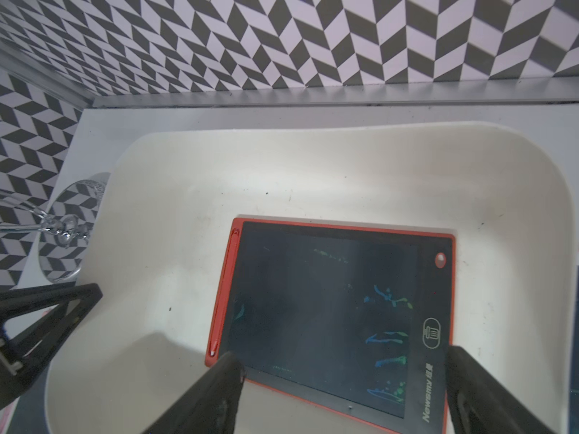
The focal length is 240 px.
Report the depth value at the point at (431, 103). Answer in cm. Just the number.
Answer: 23.8
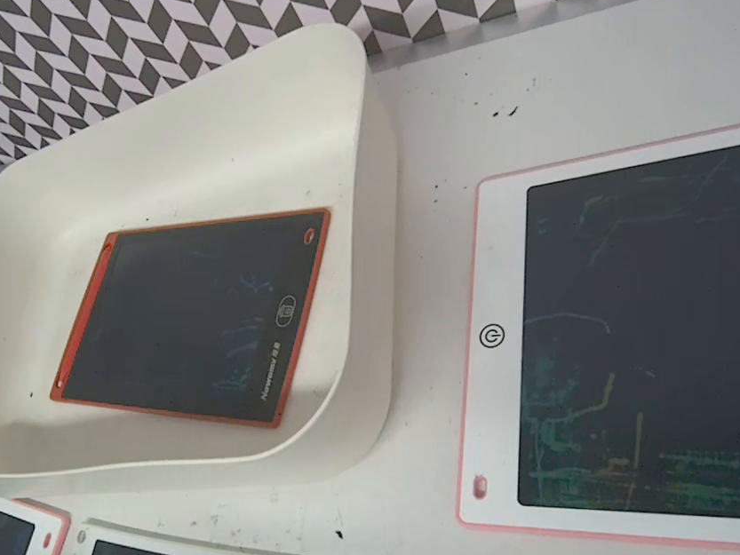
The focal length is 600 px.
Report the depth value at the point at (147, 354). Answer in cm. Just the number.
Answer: 41.4
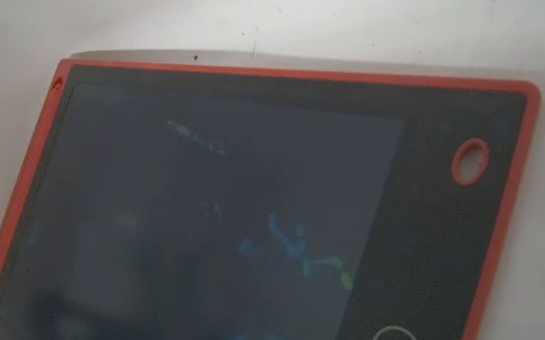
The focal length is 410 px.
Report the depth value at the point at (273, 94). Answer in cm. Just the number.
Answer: 15.2
